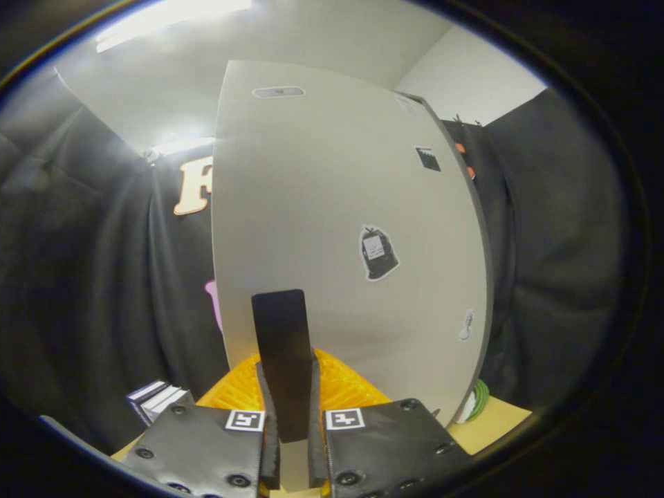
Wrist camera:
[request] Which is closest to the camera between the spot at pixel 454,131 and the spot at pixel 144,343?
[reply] The spot at pixel 144,343 is nearer.
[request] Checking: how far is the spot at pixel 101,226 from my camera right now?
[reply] Roughly 450 mm.
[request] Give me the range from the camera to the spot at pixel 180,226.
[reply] Its depth is about 752 mm.
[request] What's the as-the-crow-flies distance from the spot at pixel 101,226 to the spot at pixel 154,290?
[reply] approx 373 mm
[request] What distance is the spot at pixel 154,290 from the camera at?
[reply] The camera is 684 mm from the spot at pixel 154,290.
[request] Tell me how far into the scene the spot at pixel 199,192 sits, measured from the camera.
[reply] Maybe 771 mm.
